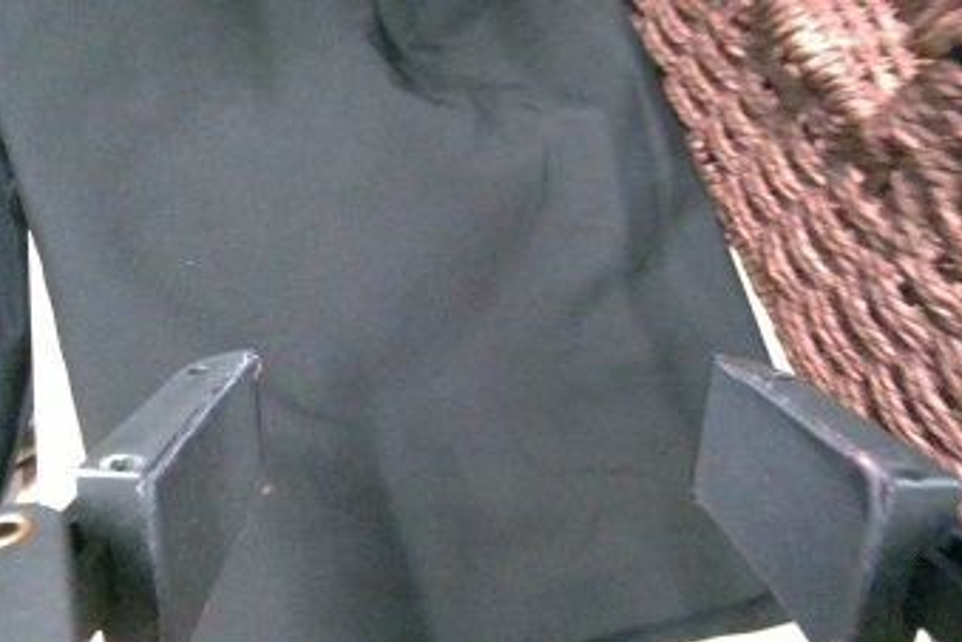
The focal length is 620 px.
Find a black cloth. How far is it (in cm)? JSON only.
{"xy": [364, 188], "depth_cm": 18.3}
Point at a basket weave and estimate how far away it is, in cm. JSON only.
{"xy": [844, 98], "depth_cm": 16.0}
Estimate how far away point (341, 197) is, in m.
0.182
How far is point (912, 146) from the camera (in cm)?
14.3
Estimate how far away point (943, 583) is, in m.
0.062
